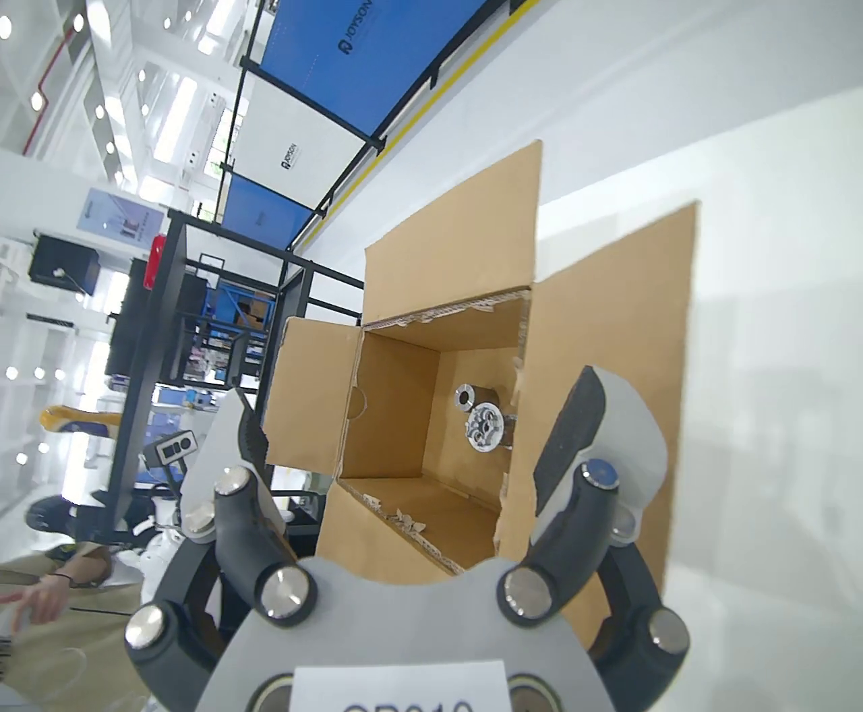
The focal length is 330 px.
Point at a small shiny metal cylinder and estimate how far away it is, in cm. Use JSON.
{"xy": [468, 396], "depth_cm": 43.1}
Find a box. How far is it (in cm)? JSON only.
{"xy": [361, 406], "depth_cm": 48.8}
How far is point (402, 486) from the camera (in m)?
0.46
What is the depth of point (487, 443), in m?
0.38
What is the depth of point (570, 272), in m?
0.21
